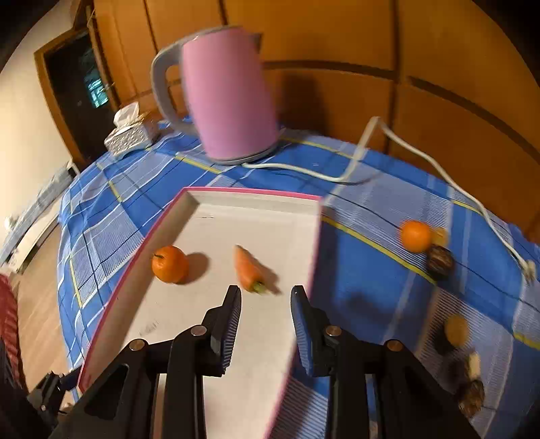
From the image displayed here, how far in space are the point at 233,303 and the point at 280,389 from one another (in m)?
0.08

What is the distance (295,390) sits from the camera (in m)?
0.13

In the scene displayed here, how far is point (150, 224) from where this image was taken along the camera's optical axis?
28.5cm

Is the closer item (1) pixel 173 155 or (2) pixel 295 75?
(2) pixel 295 75

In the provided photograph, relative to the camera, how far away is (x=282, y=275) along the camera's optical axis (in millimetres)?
199

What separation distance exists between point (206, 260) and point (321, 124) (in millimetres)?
356

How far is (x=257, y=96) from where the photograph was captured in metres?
0.27

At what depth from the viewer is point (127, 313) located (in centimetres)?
18.4

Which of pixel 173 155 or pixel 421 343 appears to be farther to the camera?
pixel 173 155

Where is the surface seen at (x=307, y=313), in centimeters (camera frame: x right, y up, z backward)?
(1.9, -3.5, -8.7)

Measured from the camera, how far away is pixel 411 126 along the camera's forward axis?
0.863ft

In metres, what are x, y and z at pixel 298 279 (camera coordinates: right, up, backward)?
(0.031, -0.042, -0.194)

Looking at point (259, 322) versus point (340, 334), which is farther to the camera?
point (259, 322)

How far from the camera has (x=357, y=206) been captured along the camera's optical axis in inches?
9.83

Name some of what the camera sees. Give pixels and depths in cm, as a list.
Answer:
- orange (416,235): 18.2 cm
- tray (216,197): 26.7 cm
- carrot (248,267): 19.1 cm

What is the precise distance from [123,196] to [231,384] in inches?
16.35

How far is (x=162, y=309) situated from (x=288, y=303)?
130 millimetres

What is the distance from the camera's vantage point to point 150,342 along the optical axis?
16.5 centimetres
